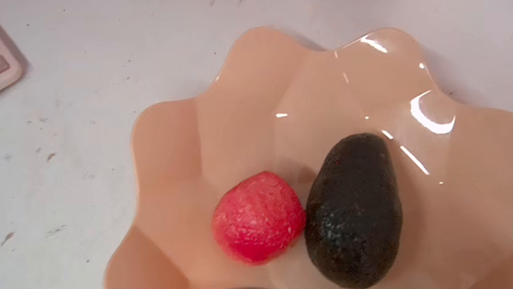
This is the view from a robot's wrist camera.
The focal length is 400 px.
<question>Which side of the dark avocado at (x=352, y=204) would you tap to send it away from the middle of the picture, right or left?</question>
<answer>Left.</answer>
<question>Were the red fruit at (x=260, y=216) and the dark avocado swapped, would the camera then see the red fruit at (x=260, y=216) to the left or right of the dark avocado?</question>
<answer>Right.</answer>
